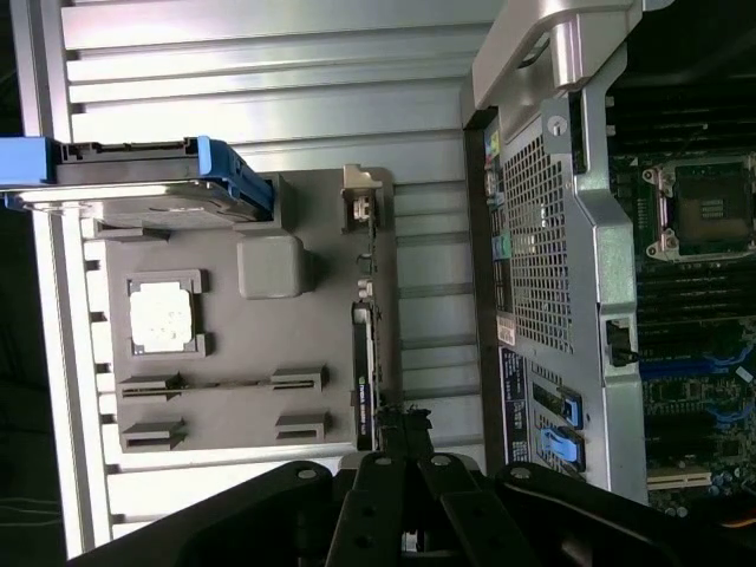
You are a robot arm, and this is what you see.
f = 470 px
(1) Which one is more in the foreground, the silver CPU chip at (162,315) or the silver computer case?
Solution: The silver computer case.
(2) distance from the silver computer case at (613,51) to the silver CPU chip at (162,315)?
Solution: Around 314 mm.
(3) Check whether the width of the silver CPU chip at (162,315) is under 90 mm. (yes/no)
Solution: Yes.
